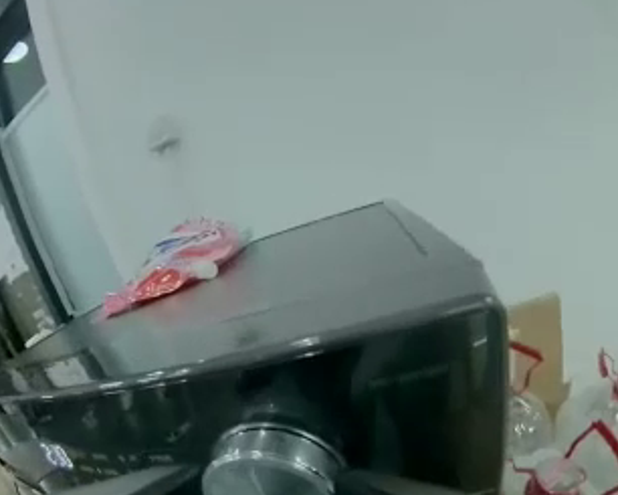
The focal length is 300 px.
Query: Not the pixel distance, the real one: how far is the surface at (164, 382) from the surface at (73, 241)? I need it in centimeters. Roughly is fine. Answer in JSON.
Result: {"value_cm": 179}
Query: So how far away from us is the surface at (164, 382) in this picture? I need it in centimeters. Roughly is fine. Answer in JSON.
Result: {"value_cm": 10}
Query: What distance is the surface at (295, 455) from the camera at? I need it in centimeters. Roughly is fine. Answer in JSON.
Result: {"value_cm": 9}
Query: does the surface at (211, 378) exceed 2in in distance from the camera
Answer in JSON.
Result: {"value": true}
